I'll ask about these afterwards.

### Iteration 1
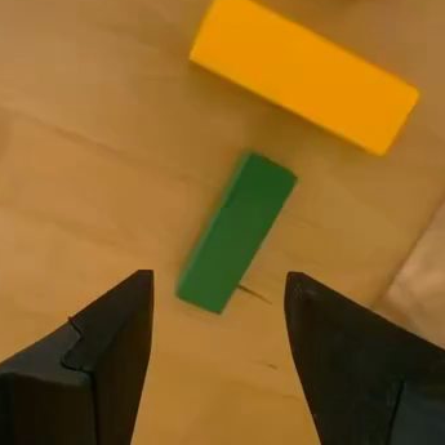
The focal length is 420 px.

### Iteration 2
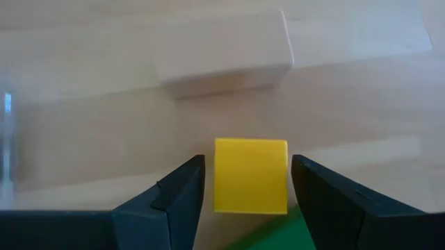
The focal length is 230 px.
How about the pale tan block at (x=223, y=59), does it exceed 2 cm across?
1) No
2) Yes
2) Yes
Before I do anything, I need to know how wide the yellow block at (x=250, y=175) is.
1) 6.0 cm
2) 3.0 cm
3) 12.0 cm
2) 3.0 cm
